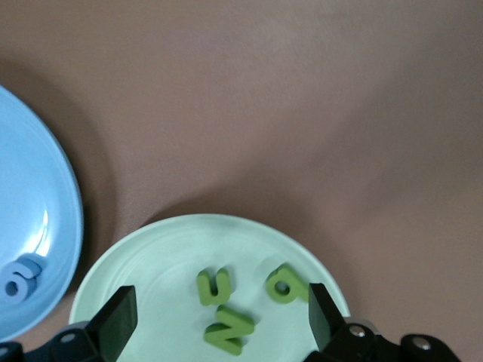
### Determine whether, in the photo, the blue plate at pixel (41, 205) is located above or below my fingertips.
Above.

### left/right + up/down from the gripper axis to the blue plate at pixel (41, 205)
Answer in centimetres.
13.7 centimetres left, 3.7 centimetres up.

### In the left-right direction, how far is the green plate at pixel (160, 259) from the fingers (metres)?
0.049 metres left.

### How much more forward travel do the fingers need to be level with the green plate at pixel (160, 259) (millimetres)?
50 millimetres.

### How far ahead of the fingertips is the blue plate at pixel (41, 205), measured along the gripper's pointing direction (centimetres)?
5.4 centimetres.

